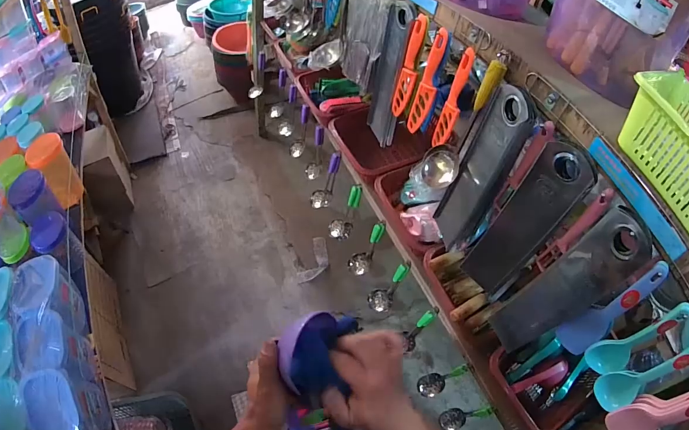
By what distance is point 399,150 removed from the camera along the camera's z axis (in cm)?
107.8

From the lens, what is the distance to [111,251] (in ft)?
4.60

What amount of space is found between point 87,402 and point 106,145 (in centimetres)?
125.2

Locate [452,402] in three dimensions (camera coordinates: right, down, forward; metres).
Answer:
(0.445, 0.768, 1.290)

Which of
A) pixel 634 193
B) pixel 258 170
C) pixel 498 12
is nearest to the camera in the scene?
pixel 634 193

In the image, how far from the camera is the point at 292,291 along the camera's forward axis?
1467 mm

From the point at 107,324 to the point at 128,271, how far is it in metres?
0.34

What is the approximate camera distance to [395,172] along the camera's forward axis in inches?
38.14

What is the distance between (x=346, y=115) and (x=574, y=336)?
829mm

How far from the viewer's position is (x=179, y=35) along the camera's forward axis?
2475 mm

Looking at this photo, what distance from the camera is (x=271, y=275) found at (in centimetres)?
150.5

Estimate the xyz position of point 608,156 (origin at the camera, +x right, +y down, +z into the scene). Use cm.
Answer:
(31.0, -6.3, 33.5)

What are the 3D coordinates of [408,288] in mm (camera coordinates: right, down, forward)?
(271, 313, 1509)

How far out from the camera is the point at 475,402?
1.30 metres

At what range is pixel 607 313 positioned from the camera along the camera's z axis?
370 mm

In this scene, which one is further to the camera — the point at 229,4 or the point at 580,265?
the point at 229,4

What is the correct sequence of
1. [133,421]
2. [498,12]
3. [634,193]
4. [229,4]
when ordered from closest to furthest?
1. [634,193]
2. [498,12]
3. [133,421]
4. [229,4]

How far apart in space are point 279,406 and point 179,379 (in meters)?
1.10

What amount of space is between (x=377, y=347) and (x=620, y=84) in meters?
0.51

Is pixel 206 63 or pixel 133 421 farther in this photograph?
pixel 206 63

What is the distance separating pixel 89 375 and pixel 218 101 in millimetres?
1819

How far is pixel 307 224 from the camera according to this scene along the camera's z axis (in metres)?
1.68

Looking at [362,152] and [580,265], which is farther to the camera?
[362,152]
